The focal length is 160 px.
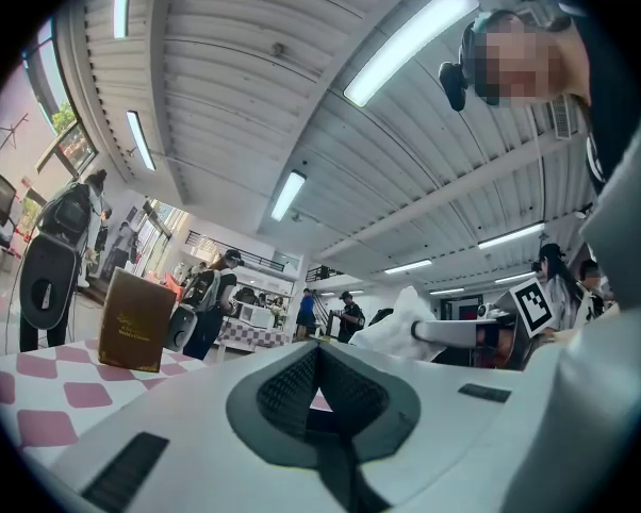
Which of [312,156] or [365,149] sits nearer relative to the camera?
[365,149]

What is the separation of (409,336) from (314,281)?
5.25m

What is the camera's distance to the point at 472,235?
2.49m

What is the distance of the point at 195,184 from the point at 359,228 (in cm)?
352.7

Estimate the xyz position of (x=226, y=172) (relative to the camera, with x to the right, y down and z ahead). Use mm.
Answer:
(-1621, -1440, 2365)

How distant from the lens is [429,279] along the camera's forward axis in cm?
490.7

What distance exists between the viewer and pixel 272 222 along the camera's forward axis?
3.58 meters

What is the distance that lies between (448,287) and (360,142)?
552.3cm

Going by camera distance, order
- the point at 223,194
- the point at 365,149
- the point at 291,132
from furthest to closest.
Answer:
the point at 223,194 > the point at 365,149 > the point at 291,132

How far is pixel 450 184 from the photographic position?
1717 millimetres

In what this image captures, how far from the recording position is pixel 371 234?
3084 mm

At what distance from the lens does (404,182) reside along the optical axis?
6.472 feet

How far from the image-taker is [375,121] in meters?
1.35

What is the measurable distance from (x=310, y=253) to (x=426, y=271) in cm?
360.1

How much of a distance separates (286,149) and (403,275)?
469.0 cm

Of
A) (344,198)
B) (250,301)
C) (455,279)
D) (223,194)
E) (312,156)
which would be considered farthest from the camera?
(455,279)

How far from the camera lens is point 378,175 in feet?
6.49

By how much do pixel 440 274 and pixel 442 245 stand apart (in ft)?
6.14

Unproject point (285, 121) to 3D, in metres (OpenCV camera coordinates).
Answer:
(-0.403, -1.554, 1.518)

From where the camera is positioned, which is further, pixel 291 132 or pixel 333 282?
pixel 333 282

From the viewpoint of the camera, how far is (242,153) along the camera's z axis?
1.99 meters

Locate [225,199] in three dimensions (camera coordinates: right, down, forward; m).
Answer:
(-2.005, -1.202, 3.008)

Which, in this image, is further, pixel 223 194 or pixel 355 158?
pixel 223 194
